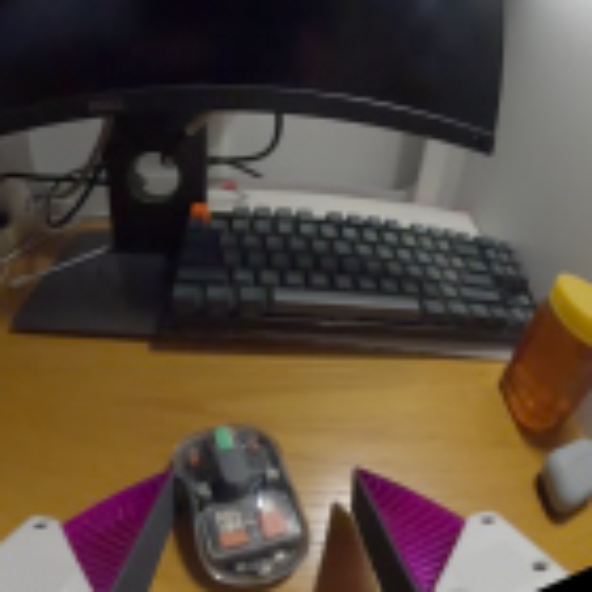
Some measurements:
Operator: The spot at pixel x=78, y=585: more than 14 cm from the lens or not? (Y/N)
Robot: N
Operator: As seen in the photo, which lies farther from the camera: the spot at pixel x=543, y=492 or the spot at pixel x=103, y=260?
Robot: the spot at pixel x=103, y=260
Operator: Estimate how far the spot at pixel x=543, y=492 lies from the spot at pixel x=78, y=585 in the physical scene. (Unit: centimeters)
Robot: 30 cm
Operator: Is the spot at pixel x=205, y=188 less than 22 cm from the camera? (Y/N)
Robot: N
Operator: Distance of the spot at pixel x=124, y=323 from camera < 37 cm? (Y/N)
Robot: Y
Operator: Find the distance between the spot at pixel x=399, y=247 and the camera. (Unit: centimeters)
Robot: 35 cm
